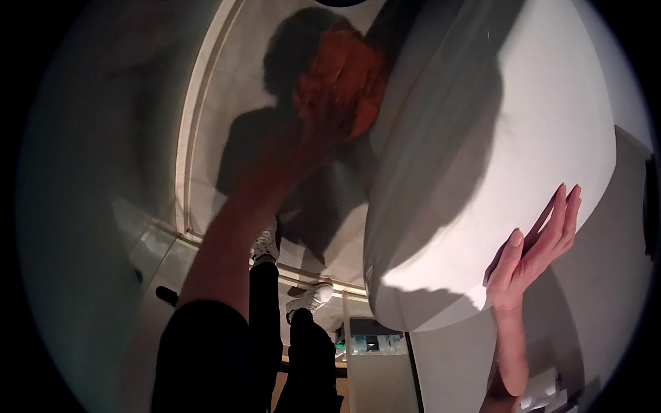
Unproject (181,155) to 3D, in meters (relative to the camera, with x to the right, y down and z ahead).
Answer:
(-0.454, -0.150, 0.480)

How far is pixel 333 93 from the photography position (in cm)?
44.5

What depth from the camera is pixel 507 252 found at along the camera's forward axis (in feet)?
0.544

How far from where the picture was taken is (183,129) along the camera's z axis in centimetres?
43.7

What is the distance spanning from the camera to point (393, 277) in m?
0.187

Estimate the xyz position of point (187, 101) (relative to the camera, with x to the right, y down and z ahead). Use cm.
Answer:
(-39.0, -27.5, 39.6)

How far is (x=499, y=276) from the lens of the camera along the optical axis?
0.574ft

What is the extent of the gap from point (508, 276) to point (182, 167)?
761mm

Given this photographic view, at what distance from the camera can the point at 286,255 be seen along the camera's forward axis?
2.458 feet

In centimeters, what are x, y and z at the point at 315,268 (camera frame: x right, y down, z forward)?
(-9.0, 24.7, 83.3)

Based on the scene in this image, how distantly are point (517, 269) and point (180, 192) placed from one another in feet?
2.691

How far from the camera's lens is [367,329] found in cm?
103.9

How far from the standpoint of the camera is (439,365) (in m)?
0.588

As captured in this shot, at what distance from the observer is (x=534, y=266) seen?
150mm
